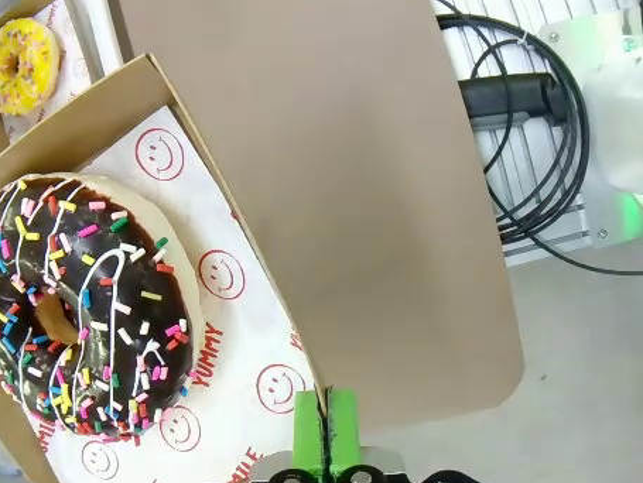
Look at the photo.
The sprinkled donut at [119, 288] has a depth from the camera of 13.5 cm.
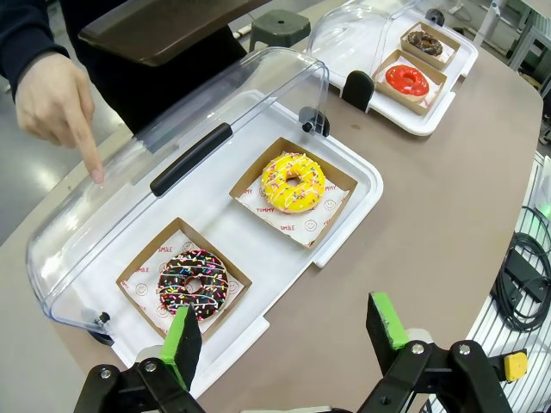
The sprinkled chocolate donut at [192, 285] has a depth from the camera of 40.1 cm.
